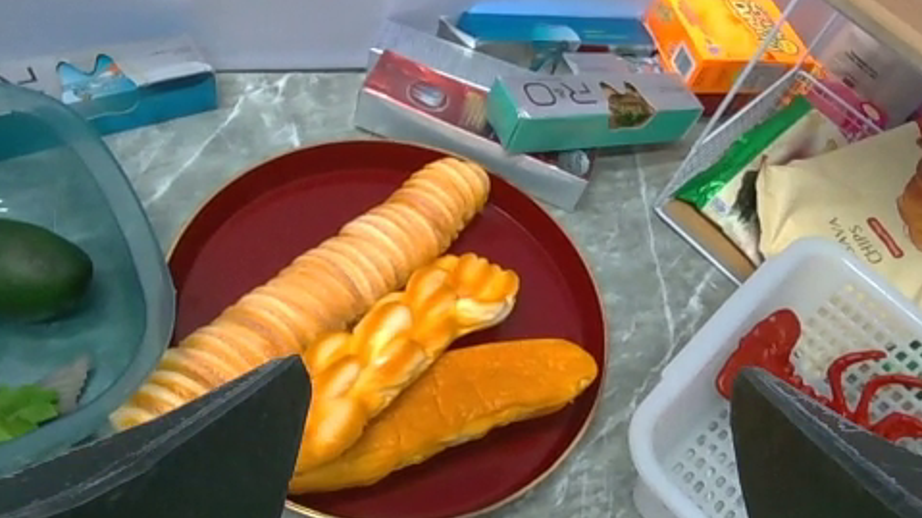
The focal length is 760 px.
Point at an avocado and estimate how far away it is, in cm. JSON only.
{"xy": [6, 264], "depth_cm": 42.5}
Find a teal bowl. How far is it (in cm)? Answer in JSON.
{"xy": [106, 268], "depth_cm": 47.7}
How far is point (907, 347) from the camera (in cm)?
55.3
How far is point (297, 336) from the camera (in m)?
0.457
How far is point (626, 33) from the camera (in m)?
0.729
